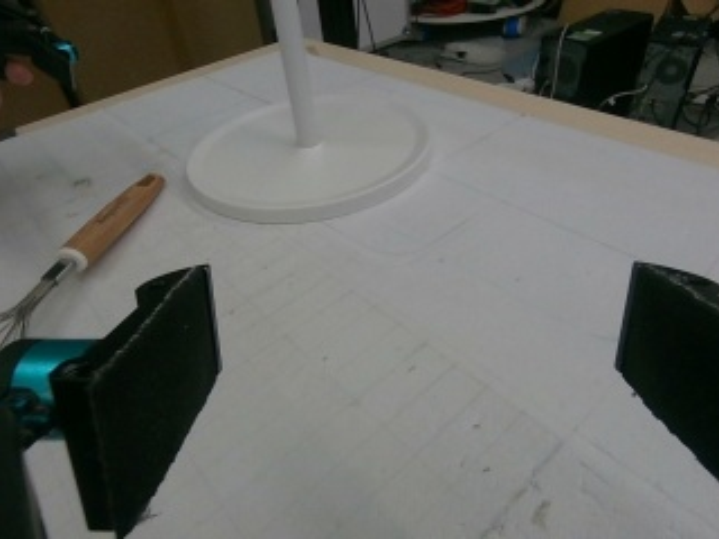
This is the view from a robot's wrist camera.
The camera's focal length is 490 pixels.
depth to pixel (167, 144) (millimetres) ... 473
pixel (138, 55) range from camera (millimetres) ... 1733
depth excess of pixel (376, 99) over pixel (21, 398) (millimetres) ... 408
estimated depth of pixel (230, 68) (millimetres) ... 638
